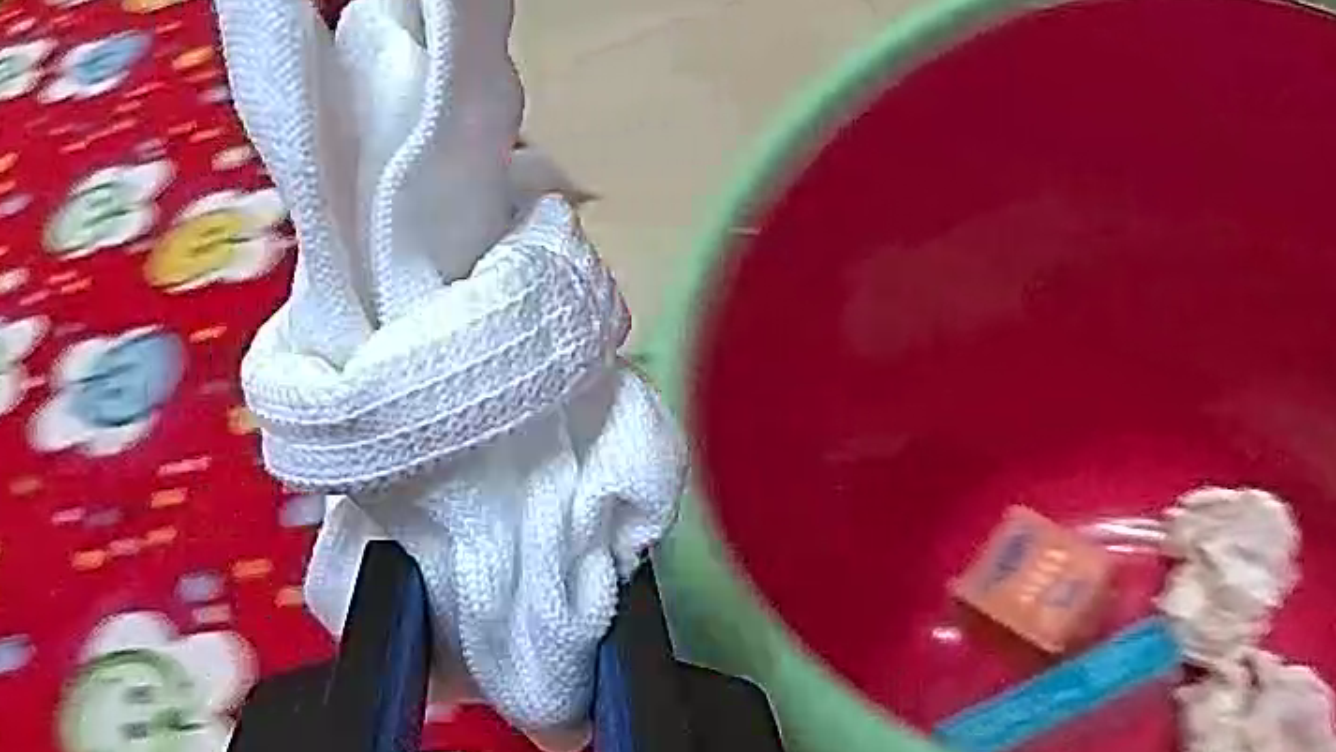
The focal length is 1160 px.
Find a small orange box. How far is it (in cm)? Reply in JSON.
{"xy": [1035, 572], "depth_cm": 38.4}
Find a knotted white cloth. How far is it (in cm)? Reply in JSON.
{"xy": [443, 379], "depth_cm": 10.9}
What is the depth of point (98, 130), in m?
0.34
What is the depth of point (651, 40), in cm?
124.1
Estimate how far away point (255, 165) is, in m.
0.30
